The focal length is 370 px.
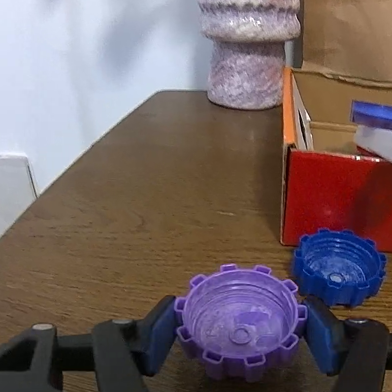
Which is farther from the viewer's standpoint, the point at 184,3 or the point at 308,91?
the point at 184,3

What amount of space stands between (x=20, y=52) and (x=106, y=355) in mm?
722

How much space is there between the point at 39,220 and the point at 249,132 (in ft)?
0.787

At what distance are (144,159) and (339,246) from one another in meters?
0.213

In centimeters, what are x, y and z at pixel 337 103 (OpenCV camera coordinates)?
(15.9, -10.8, 38.8)

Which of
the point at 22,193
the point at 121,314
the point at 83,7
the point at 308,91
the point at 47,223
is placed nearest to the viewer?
the point at 121,314

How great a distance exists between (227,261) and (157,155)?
6.51 inches

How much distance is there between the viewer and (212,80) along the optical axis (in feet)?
1.600

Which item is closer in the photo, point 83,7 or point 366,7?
point 366,7

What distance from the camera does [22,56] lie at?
0.639 meters

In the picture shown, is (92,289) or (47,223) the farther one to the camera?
(47,223)

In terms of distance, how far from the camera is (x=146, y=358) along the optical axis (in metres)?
0.099

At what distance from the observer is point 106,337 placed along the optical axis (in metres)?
0.094

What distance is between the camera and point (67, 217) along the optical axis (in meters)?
0.278

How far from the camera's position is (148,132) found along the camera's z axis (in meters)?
0.413

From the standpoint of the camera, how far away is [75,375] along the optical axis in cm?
15.9

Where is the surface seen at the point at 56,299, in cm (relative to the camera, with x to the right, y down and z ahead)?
(-8.6, 6.1, 20.5)

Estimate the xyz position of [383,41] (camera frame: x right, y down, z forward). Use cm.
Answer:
(23.6, -20.5, 40.2)

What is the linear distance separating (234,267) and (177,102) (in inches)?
15.51

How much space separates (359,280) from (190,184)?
0.168 meters

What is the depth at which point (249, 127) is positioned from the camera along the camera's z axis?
1.354 feet

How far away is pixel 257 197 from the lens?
0.943 feet

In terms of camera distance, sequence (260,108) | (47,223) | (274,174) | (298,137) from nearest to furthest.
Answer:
(298,137)
(47,223)
(274,174)
(260,108)
